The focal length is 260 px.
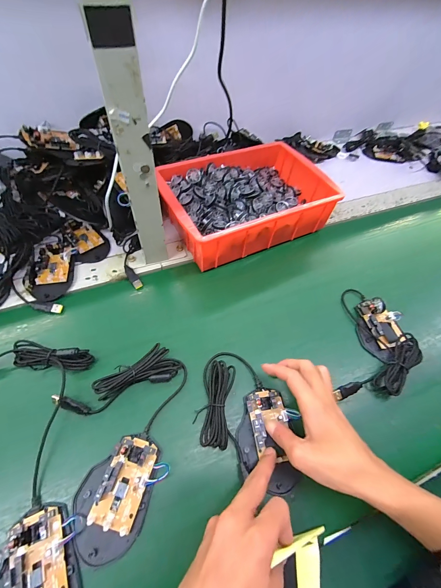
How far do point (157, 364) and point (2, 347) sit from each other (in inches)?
8.45

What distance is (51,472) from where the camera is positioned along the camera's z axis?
0.291m

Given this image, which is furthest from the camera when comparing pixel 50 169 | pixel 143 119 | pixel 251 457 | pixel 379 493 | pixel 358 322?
pixel 50 169

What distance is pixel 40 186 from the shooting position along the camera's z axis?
1.488 feet

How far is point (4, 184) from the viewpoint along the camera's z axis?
41.6 cm

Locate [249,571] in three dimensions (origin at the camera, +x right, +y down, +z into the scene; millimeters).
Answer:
(20, 197, 187)

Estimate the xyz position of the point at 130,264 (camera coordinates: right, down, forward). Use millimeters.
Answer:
(-152, -49, 445)

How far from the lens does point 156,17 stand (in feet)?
1.896

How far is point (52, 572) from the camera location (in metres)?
0.242

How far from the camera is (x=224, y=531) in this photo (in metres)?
0.207

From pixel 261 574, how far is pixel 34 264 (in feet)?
1.508

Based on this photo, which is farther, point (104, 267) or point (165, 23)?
point (165, 23)

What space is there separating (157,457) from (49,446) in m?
0.124

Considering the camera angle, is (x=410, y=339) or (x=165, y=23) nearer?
(x=410, y=339)

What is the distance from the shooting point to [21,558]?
0.243 metres

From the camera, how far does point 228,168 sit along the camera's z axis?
0.502 metres

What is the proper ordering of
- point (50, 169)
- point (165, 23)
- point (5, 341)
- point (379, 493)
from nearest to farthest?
point (379, 493), point (5, 341), point (50, 169), point (165, 23)

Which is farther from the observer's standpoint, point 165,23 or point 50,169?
point 165,23

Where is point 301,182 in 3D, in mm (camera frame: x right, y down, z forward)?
(163, -225, 531)

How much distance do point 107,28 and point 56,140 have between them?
31.5 cm

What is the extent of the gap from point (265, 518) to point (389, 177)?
2.538 feet

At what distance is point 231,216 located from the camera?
0.456 meters

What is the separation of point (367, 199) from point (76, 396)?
2.208ft
